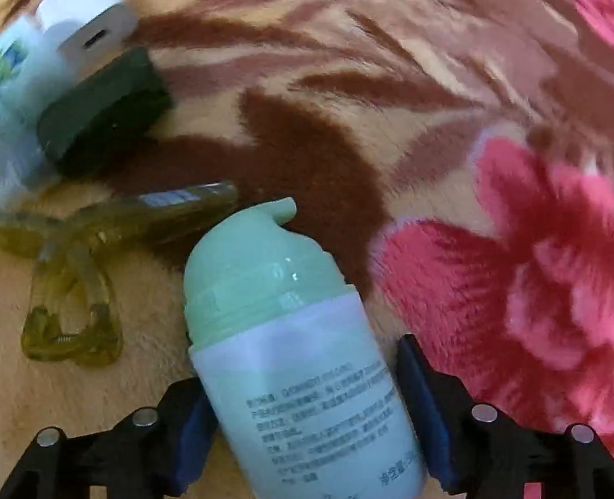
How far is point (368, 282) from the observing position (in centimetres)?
11.2

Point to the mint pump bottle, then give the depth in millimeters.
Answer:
[308, 380], 69 millimeters

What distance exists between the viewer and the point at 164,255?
108 mm

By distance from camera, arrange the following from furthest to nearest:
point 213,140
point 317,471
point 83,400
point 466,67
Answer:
point 466,67 → point 213,140 → point 83,400 → point 317,471

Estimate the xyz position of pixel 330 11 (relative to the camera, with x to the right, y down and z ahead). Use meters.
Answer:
(0.010, -0.107, 0.132)

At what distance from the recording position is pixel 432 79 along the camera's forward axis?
0.428ft

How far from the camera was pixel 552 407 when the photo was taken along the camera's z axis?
108mm

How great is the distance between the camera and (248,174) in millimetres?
115

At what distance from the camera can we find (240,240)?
8.4 centimetres

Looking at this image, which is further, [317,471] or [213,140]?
[213,140]

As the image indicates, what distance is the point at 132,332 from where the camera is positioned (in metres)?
0.101

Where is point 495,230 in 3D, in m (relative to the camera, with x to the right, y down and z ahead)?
(0.071, -0.008, 0.120)

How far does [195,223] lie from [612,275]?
0.184m

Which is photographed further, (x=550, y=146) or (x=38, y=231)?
(x=550, y=146)

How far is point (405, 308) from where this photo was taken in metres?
0.111

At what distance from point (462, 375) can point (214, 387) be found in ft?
0.274

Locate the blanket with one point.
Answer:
(428,123)

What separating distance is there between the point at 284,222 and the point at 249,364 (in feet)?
0.152
